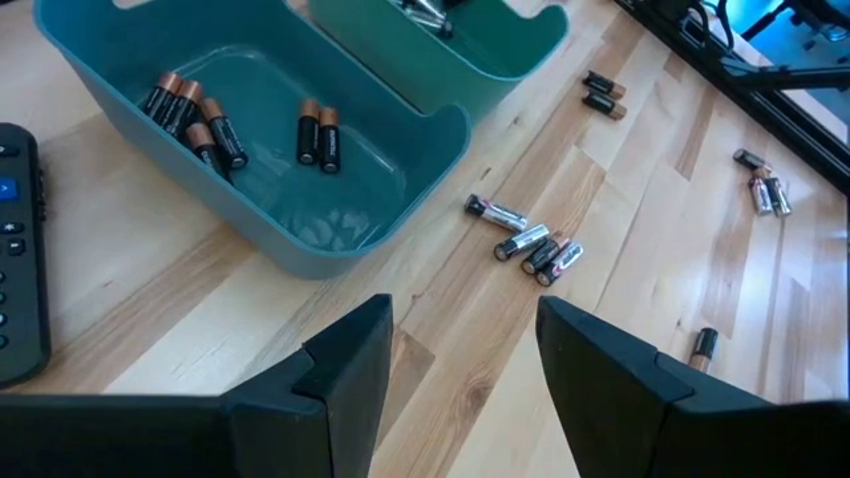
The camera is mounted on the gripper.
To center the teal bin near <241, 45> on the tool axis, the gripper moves 149 mm to the left and 85 mm up.
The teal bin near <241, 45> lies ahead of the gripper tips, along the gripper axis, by 247 mm.
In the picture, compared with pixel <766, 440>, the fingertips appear higher.
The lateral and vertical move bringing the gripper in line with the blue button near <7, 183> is 221 mm to the left and 11 mm up.
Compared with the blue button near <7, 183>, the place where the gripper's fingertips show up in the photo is lower.
